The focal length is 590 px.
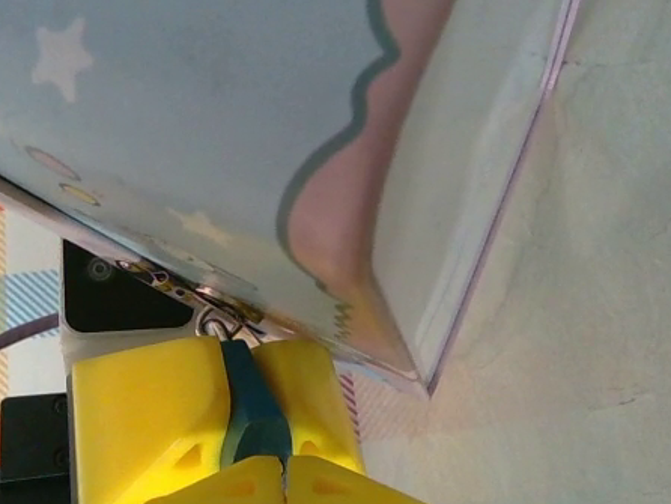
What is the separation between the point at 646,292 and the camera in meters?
0.181

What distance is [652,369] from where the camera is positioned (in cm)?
18.1

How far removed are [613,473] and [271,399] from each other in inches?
5.82

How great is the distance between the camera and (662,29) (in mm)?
165

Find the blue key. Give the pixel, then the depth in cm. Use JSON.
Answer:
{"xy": [252, 412], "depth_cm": 10.8}

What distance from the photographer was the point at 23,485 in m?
0.153

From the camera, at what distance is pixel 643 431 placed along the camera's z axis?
18.8 cm

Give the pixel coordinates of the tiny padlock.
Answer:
(209,310)

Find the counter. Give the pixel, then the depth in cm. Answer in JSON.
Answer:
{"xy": [658, 277], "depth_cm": 17.5}

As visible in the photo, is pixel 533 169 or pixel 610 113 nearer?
pixel 610 113

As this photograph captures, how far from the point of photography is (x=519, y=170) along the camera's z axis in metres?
0.248

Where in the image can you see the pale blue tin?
[146,81]

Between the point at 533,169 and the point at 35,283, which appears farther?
the point at 35,283

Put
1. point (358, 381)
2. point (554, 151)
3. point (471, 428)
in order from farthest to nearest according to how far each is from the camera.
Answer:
point (358, 381)
point (471, 428)
point (554, 151)

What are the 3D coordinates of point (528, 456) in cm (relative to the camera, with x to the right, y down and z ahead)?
(8.4, 8.9, 26.5)

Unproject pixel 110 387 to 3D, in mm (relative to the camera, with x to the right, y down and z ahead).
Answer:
(-45, 27, 115)

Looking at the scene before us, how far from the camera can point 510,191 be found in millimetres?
259

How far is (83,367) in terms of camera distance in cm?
11.9

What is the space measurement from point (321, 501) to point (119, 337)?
13.3 centimetres

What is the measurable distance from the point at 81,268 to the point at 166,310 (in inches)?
1.21

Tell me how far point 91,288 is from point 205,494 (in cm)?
13.0
